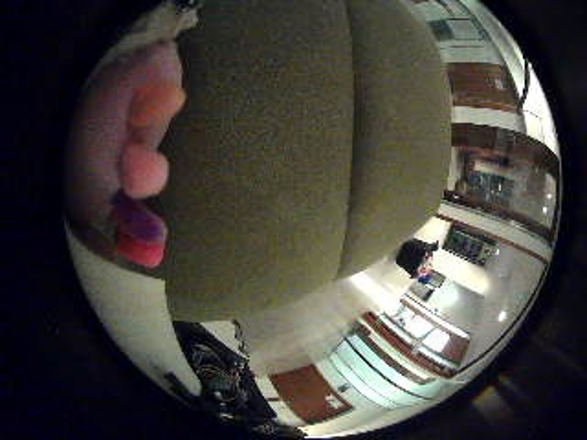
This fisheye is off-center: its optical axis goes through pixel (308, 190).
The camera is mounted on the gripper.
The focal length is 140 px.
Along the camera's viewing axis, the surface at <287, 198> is 10.4 centimetres out.
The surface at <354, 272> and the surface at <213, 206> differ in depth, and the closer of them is the surface at <213, 206>.
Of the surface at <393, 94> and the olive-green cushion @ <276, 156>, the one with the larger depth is the surface at <393, 94>.
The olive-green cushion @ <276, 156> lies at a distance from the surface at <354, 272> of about 21.3 centimetres.
